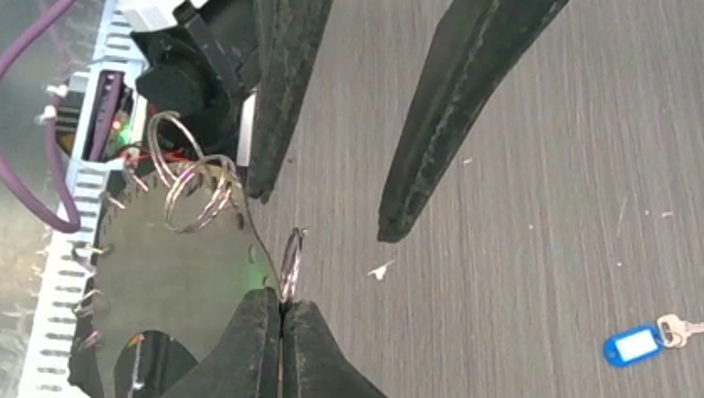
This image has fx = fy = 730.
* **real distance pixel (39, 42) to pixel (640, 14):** 52.5 cm
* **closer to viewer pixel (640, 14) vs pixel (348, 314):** pixel (348, 314)
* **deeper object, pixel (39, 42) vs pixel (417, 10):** pixel (417, 10)
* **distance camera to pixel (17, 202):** 48.4 cm
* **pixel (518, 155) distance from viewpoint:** 59.1 cm
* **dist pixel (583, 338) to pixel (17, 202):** 41.2 cm
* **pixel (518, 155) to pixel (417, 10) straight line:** 15.4 cm
